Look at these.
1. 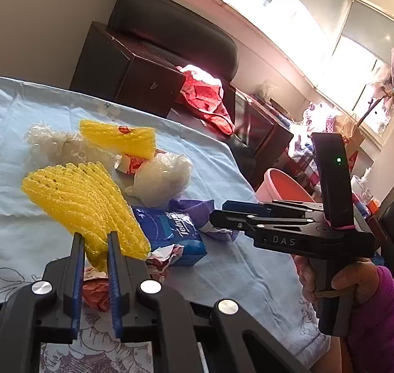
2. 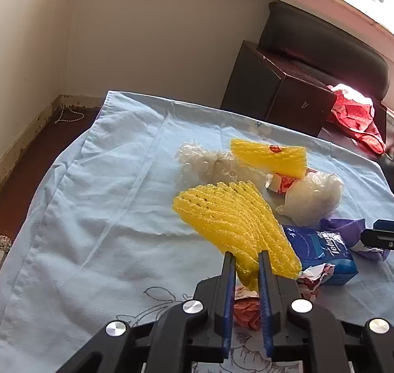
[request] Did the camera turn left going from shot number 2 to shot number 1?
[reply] no
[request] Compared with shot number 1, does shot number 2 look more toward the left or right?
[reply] left
